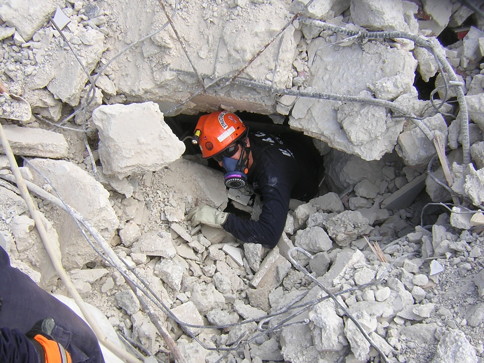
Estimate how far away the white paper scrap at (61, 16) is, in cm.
277.1
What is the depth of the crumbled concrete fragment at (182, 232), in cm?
326.0
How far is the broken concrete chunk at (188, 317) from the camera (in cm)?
274.8
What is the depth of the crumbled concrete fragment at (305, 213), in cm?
355.7
